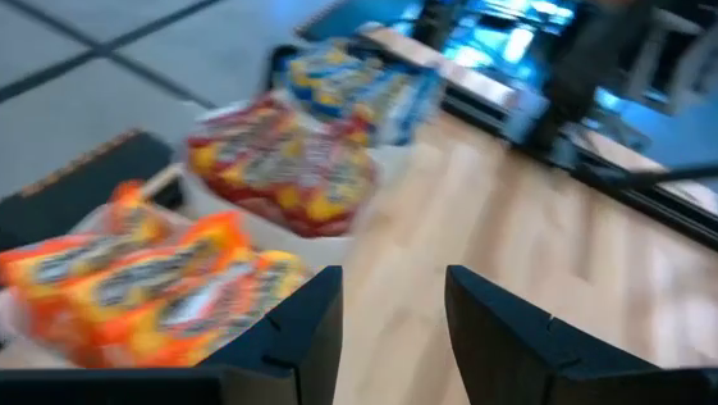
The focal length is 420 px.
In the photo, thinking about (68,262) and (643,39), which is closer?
(68,262)

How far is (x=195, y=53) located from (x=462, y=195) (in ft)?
5.933

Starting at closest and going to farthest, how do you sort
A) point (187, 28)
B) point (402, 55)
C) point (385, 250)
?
1. point (385, 250)
2. point (402, 55)
3. point (187, 28)

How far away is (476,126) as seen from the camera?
759 mm

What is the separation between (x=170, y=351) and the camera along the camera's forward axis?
0.286 meters

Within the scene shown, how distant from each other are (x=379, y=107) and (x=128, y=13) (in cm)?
213.6

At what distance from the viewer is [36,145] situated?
4.699 feet

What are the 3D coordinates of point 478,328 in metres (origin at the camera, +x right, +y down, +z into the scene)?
(0.024, 0.025, 0.083)

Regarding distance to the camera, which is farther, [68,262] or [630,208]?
[630,208]

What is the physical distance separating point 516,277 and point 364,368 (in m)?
0.249

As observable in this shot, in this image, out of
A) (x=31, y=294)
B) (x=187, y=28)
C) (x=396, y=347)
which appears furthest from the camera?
(x=187, y=28)

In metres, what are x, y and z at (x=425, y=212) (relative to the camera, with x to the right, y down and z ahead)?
(0.094, 0.014, 0.584)

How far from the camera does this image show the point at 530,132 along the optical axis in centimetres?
73.4

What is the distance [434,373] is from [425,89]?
34.8 cm

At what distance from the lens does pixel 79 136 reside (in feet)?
4.924

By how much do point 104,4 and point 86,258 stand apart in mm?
2326

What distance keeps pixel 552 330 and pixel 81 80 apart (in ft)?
6.823

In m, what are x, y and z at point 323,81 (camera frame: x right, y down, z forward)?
(-0.048, -0.162, 0.560)

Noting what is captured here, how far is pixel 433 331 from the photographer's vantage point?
46.5 cm

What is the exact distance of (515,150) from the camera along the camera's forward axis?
74.4 centimetres

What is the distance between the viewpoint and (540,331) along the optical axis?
0.225 feet

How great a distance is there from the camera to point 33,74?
1.636 m

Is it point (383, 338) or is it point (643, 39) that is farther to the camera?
point (643, 39)
